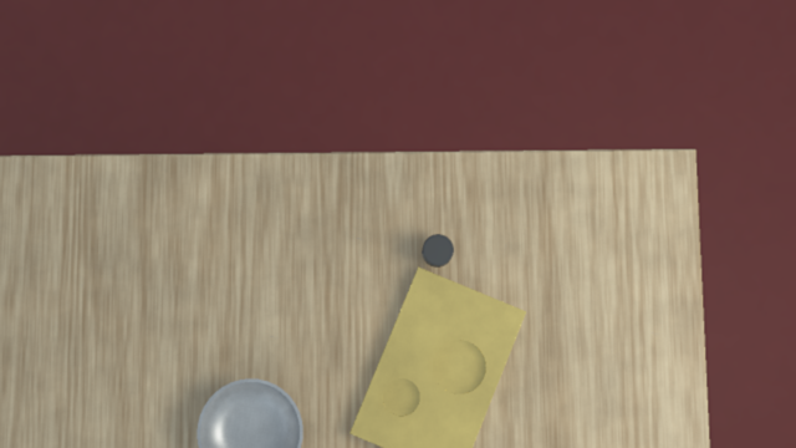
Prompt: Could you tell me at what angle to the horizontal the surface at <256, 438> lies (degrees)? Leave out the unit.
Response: 0

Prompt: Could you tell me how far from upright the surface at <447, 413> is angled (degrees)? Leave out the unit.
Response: 90

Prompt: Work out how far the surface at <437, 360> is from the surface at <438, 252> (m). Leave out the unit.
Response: 0.109

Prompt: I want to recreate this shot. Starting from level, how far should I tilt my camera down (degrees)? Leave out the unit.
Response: 83

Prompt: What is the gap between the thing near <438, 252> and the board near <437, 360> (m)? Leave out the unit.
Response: 0.006

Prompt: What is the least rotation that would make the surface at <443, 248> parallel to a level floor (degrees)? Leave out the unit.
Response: 0

